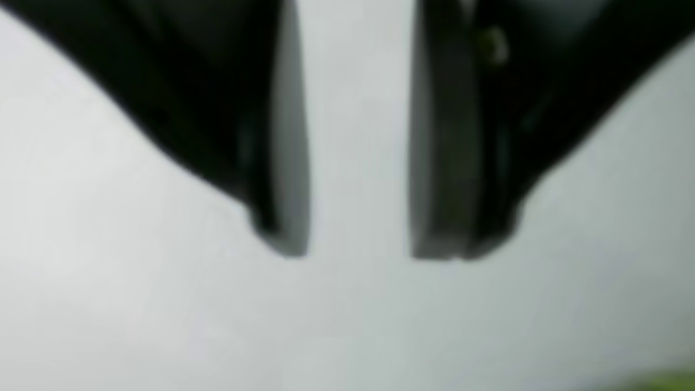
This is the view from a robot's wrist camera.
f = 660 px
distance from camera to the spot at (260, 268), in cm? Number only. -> 28.2
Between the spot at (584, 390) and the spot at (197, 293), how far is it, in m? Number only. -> 0.174
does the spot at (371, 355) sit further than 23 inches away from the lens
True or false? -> false
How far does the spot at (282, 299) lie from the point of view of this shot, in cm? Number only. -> 28.8
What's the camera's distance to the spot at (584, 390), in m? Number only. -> 0.294
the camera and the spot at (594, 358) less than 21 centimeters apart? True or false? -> false
